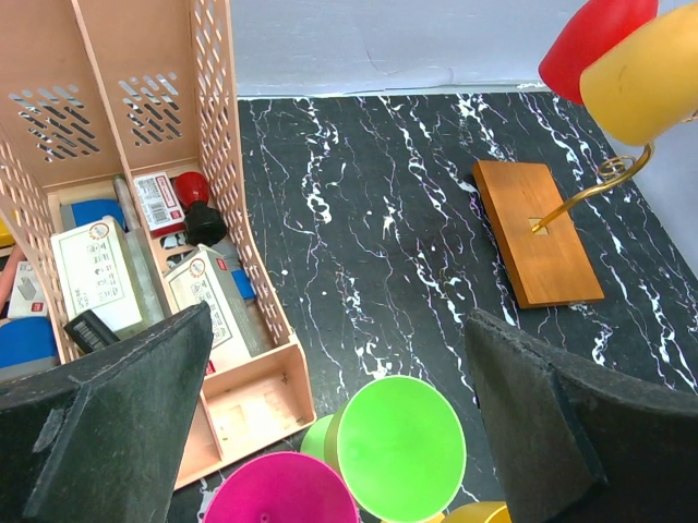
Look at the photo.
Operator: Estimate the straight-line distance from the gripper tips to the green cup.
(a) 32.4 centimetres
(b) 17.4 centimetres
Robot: (b) 17.4 centimetres
